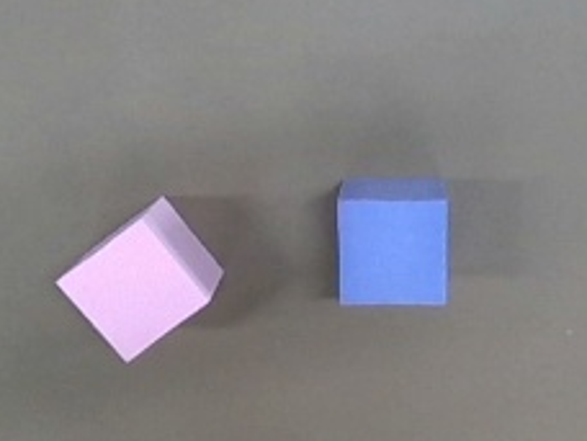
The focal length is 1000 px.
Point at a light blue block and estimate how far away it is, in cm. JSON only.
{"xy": [392, 223], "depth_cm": 54.4}
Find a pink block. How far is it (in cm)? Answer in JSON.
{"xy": [150, 274], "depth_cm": 54.3}
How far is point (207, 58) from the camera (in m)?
0.578
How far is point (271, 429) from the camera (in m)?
0.635
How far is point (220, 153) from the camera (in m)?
0.591
